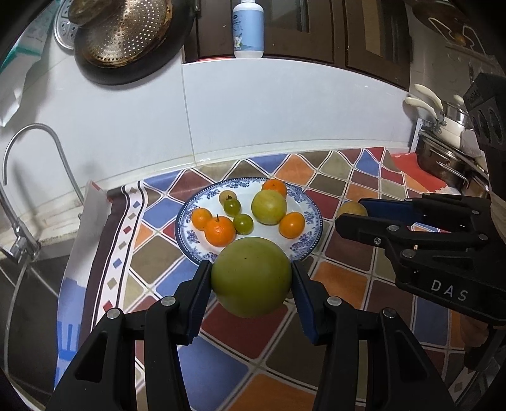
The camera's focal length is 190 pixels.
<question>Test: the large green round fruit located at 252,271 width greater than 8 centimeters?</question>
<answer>No</answer>
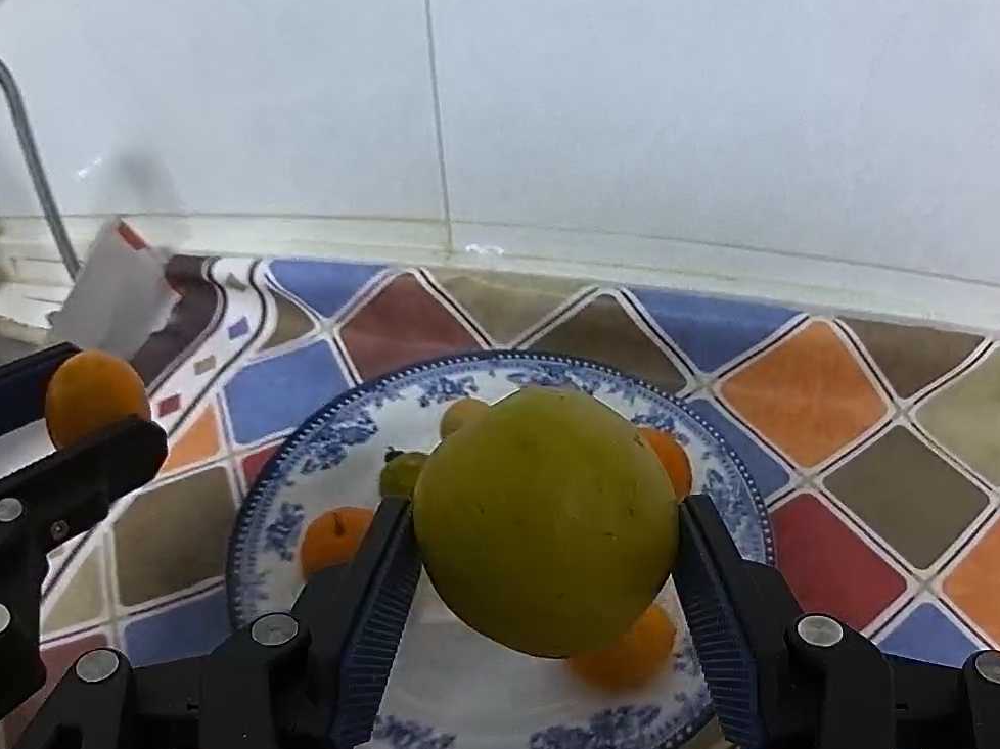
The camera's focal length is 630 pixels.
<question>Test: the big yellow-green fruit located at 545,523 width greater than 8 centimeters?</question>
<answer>No</answer>
